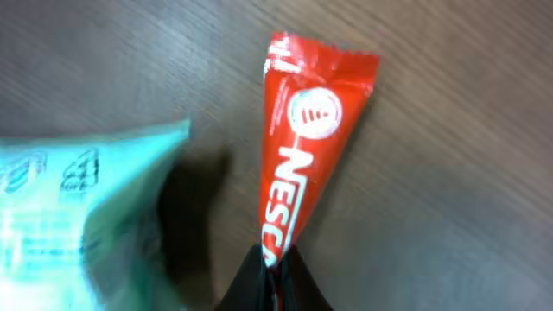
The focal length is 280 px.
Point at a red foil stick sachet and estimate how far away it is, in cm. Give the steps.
Location: (320, 76)
Edges: (270, 267), (327, 45)
Size in the image = sqrt((327 - 270)^2 + (267 - 45)^2) = 229 px
Real size ≈ 6.1 cm
Distance from the camera = focal length * real size / size in the image = 280 * 6.1 / 229 = 7.5 cm
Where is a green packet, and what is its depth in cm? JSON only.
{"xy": [81, 258], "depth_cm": 5.9}
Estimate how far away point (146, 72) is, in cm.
9.6
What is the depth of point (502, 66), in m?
0.094
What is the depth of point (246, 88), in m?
0.096
